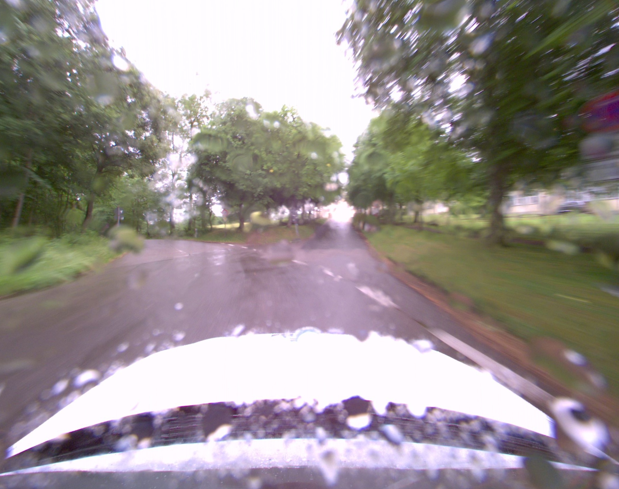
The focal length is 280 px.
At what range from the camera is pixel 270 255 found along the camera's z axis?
46.8ft

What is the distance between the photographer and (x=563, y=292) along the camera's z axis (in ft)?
15.6

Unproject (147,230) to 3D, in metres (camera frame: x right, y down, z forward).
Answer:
(-29.12, -2.45, 48.64)

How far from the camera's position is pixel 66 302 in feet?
19.8

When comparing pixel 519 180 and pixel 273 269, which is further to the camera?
pixel 519 180

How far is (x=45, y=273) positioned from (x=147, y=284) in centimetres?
373

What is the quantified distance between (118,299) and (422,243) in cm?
1147

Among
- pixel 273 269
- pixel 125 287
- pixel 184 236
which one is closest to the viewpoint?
pixel 125 287

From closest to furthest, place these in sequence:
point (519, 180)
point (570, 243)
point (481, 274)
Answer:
point (481, 274) < point (570, 243) < point (519, 180)

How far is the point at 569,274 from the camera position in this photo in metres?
5.64

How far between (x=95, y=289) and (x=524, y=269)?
1035 cm

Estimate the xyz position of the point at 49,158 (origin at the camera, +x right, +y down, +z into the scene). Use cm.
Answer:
(-1692, -548, 1696)

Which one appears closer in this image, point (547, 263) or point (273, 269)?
point (547, 263)

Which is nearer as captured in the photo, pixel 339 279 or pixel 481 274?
pixel 481 274

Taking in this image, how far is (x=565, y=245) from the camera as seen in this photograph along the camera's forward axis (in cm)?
1063

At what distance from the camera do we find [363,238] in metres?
26.3

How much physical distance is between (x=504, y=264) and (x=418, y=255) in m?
3.55

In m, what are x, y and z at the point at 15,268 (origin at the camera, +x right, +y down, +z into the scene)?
(-8.47, 0.70, 7.64)

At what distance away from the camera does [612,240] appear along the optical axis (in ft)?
36.6

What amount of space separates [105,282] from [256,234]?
18260 mm

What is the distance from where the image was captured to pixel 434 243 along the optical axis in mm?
12407

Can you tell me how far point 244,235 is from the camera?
26.4 metres

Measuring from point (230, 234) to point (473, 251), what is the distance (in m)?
21.8
